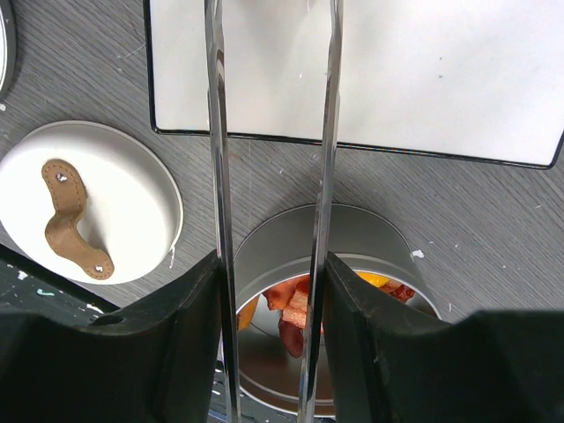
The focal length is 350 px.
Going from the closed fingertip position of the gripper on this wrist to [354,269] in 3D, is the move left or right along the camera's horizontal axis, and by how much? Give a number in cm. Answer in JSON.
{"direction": "right", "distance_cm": 4.1}

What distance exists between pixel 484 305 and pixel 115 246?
277 millimetres

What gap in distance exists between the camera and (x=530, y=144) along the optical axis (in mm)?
181

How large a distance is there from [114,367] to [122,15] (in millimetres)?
179

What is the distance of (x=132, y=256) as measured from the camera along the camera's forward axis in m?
0.221

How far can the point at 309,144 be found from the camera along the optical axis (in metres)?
0.188

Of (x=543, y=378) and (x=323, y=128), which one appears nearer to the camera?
(x=543, y=378)

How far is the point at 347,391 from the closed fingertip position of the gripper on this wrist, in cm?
7.4

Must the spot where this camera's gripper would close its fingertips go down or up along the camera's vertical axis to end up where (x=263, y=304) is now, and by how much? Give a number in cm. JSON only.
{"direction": "down", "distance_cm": 5.2}

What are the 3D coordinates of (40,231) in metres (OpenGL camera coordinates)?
(-0.142, -0.010, -0.206)

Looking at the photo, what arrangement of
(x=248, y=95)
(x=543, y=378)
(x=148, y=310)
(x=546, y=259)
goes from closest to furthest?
(x=543, y=378)
(x=148, y=310)
(x=248, y=95)
(x=546, y=259)

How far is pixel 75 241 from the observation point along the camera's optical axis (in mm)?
190

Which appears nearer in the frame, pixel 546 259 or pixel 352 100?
pixel 352 100

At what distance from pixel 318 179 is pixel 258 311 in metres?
0.122

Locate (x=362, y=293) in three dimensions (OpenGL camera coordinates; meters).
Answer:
(0.023, -0.021, -0.095)

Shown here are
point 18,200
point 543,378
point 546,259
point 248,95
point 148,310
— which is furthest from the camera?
point 546,259

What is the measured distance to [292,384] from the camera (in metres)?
0.258

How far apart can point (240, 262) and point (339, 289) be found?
13.1cm

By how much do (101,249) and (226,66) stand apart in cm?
13.4

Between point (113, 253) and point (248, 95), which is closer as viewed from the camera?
point (248, 95)

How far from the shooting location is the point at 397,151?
189mm

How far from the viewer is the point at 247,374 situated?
24.7cm

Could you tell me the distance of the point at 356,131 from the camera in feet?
0.603

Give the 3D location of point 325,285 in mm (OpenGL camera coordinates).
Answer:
(16, -24, -116)

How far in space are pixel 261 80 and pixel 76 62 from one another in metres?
0.100

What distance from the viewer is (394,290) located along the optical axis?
0.233 m

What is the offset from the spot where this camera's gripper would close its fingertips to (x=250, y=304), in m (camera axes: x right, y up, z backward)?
(-0.015, -0.038, -0.069)
